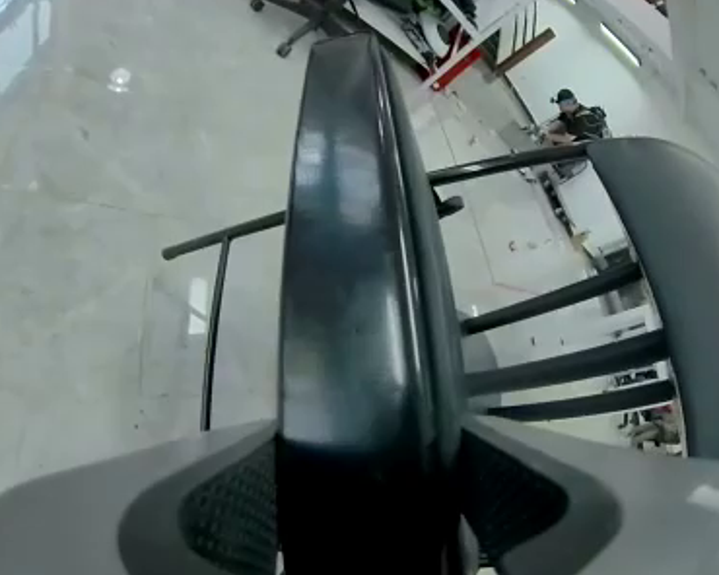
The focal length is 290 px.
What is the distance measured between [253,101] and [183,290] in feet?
2.355

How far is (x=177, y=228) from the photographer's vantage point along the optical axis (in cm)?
62.6

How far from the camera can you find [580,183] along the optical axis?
4037 millimetres

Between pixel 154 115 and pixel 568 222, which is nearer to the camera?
pixel 154 115

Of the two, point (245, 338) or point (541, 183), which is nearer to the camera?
point (245, 338)

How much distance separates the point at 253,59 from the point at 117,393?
1.211 m

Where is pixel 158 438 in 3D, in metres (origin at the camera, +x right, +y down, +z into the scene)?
(-0.382, 0.285, 0.468)

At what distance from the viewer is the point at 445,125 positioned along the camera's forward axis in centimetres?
202.9

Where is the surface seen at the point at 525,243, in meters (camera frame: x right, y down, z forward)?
(1.432, -0.377, 2.301)

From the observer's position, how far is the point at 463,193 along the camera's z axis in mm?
1766

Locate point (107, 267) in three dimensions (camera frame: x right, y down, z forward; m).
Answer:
(-0.511, -0.039, 0.501)

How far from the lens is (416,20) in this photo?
1.755m

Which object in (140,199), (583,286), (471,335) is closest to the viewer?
(140,199)

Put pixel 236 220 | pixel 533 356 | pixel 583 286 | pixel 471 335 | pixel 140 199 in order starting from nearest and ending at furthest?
pixel 140 199, pixel 236 220, pixel 583 286, pixel 471 335, pixel 533 356

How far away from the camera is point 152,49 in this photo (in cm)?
68.7

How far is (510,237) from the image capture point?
6.820ft

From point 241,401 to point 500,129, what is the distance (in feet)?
13.331

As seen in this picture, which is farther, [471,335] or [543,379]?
[471,335]

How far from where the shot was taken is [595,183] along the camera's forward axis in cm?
382.2

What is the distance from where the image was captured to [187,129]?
710 millimetres

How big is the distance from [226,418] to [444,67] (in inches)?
101.42

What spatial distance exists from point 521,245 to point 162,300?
242.2 centimetres

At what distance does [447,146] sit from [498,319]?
1.381m
